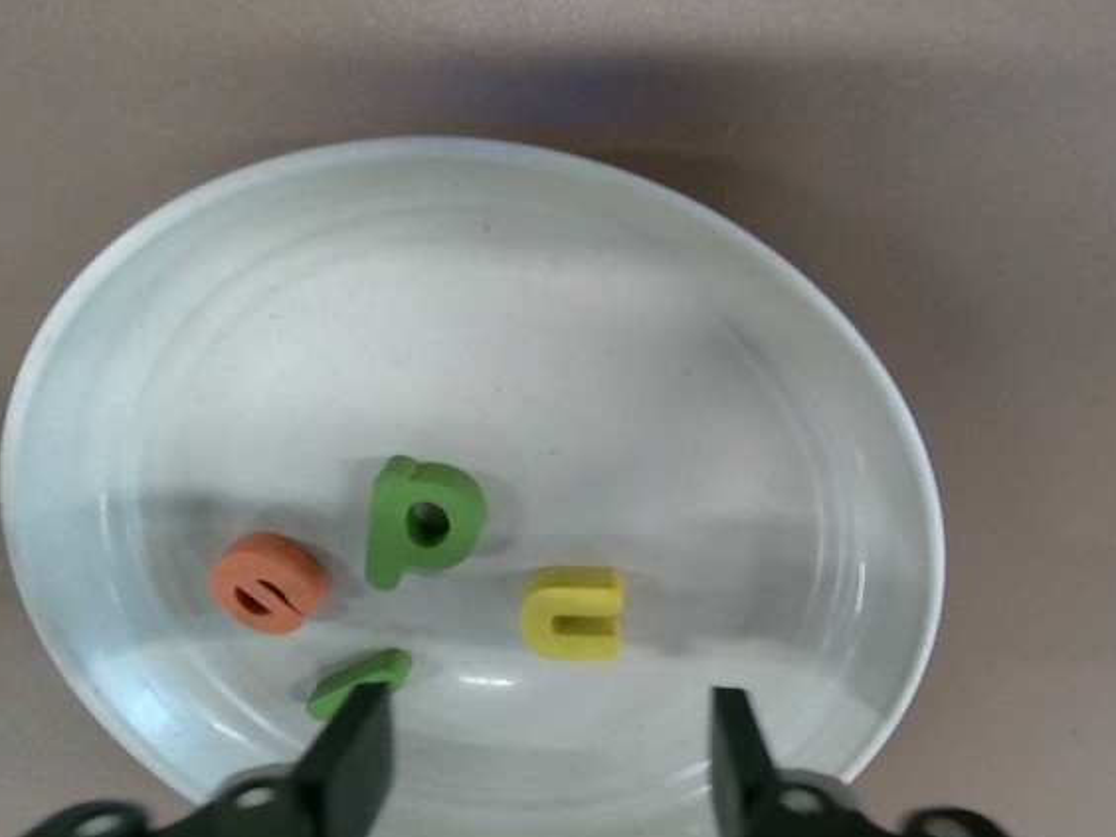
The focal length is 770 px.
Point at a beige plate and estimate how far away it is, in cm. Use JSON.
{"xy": [899, 479], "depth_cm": 15.2}
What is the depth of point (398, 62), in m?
0.141
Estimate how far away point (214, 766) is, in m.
0.199
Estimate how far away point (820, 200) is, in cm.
14.8
